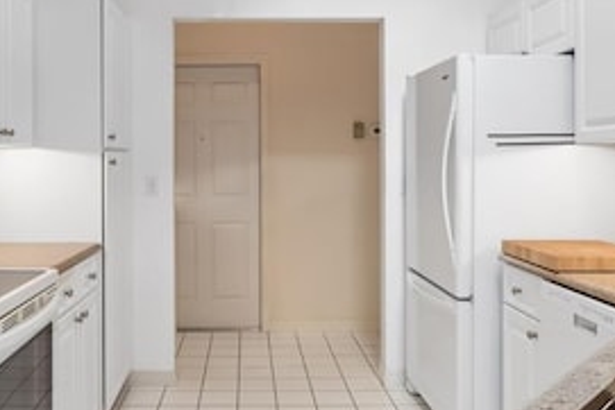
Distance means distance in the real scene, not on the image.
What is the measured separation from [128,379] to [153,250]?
74 centimetres

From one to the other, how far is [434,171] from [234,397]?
164 cm

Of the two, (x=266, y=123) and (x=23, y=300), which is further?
(x=266, y=123)

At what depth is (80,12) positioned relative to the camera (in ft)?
9.43

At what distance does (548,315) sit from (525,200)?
593mm

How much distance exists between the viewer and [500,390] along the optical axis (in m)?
2.89

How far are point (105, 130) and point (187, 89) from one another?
6.69ft

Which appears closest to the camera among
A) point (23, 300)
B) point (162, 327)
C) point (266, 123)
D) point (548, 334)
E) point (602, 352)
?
point (602, 352)

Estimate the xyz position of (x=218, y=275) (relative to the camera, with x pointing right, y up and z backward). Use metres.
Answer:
(-0.69, -0.53, -4.99)

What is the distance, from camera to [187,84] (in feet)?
16.0

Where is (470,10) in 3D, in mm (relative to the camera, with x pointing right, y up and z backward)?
(914, 1113, -3684)

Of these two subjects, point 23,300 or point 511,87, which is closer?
point 23,300

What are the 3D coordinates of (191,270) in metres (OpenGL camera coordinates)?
(-0.90, -0.49, -4.97)

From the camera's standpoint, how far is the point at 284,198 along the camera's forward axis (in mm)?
5023

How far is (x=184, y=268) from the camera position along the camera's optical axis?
4.97m

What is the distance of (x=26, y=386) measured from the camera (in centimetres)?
192

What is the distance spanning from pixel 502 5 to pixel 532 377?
6.92ft

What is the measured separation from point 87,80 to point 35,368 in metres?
1.39

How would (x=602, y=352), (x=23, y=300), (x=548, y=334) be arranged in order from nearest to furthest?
1. (x=602, y=352)
2. (x=23, y=300)
3. (x=548, y=334)

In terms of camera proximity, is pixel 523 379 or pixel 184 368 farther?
pixel 184 368

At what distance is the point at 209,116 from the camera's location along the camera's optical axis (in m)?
4.93

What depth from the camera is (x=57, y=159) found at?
290 cm

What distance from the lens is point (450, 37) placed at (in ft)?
12.1
